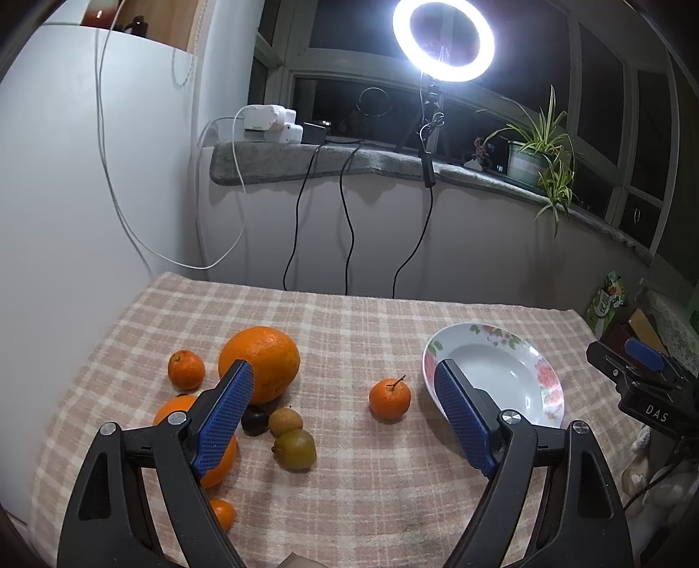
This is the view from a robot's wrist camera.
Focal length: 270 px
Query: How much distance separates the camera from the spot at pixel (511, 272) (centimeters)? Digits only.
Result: 58.4
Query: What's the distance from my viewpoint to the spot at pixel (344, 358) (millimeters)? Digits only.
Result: 288
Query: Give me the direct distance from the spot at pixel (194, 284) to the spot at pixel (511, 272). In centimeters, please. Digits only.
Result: 68.7
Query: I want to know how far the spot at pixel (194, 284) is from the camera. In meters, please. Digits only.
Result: 0.363
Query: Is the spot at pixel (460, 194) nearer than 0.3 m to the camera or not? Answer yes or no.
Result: no
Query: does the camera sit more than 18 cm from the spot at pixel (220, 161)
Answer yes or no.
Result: yes
